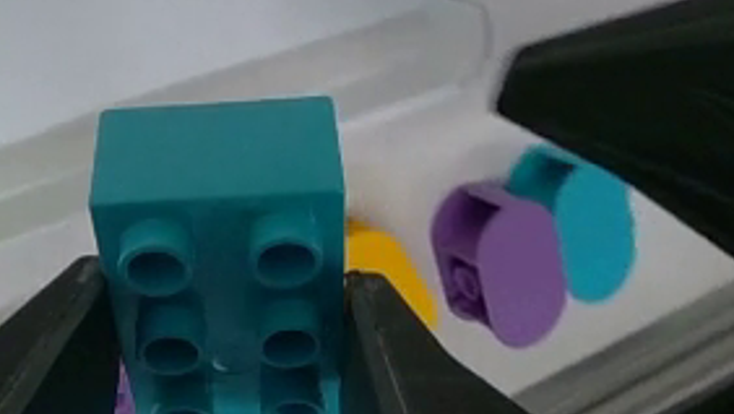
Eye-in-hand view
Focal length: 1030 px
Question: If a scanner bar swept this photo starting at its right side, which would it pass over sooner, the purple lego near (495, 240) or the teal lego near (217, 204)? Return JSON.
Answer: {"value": "the purple lego"}

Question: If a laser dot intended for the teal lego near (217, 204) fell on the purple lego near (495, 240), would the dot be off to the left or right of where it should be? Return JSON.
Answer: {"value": "right"}

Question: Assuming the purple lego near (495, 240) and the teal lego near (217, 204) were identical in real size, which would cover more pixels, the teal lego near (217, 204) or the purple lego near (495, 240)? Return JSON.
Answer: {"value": "the teal lego"}

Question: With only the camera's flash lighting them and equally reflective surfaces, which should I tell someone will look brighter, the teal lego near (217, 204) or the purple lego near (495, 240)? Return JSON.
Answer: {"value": "the teal lego"}

